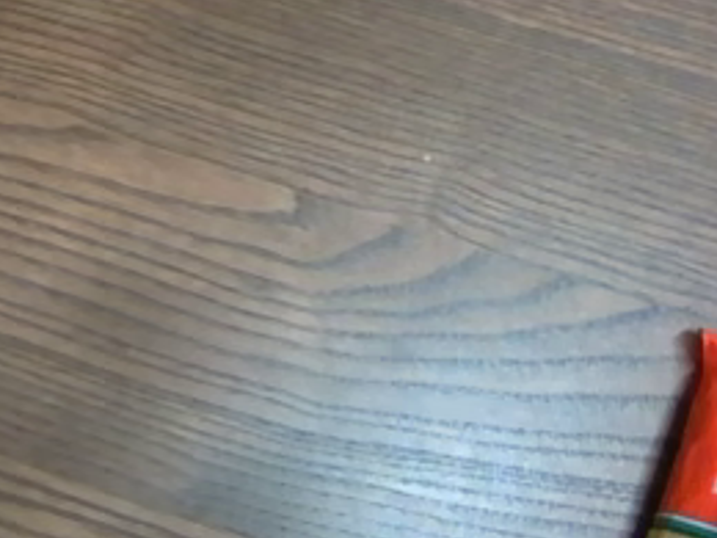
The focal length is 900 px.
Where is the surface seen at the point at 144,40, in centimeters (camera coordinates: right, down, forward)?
(-8.1, -8.6, 33.2)

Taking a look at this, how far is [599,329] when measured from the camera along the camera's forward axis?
33.3cm

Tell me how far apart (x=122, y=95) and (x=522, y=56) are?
0.150 metres

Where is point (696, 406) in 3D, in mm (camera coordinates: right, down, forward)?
(110, 47, 321)

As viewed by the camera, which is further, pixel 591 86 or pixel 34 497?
pixel 591 86

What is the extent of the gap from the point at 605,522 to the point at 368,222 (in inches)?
5.13

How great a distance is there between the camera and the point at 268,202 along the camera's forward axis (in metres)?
0.325

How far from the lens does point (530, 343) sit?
32.8cm

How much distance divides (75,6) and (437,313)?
0.176 metres

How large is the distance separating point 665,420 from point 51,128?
0.241m

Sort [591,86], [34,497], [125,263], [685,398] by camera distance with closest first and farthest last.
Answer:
[34,497] → [125,263] → [685,398] → [591,86]

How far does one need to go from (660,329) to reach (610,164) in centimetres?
6.2

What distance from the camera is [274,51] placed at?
0.339 meters

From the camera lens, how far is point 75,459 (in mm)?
292

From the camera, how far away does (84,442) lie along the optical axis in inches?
11.57

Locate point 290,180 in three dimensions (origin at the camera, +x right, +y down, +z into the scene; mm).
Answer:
(-26, -32, 328)

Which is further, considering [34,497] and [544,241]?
[544,241]

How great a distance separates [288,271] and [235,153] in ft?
0.158

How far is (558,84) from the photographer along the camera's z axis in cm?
35.3

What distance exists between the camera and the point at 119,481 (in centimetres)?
29.3

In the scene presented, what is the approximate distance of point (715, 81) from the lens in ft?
1.192

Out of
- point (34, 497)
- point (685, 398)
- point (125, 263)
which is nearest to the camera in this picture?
point (34, 497)

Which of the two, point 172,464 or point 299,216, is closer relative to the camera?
point 172,464
